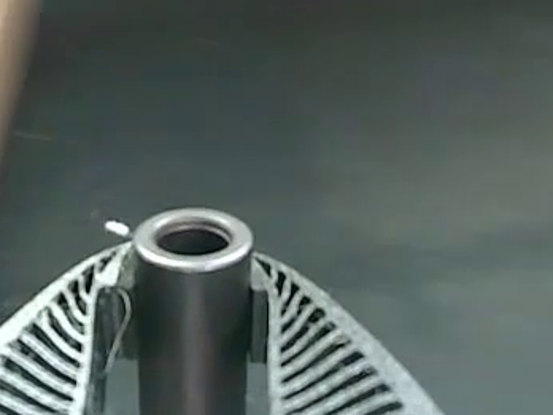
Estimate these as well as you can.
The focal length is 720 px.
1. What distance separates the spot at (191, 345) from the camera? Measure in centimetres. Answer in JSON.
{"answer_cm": 12.1}
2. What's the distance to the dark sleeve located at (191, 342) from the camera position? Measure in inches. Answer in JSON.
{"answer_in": 4.7}
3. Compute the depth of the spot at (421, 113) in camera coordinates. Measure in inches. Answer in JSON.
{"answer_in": 12.7}
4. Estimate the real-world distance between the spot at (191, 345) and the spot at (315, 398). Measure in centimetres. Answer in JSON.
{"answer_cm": 2.9}
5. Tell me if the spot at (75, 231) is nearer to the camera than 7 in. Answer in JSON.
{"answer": false}
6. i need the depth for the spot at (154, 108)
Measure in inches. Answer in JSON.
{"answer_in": 12.5}
